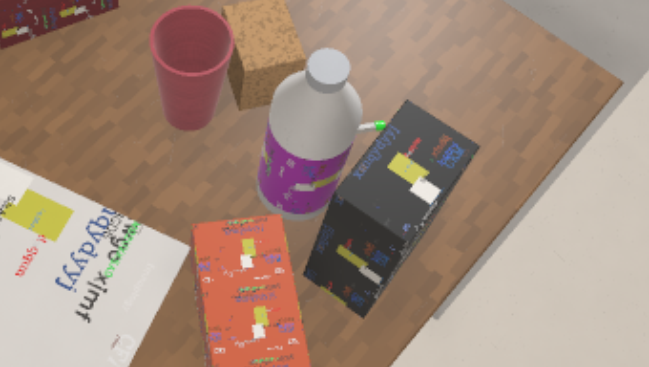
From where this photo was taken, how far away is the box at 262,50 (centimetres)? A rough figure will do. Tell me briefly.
Around 82 cm.
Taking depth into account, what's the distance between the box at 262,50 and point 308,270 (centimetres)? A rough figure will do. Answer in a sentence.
I get 19 cm.
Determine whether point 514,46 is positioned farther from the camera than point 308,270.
yes
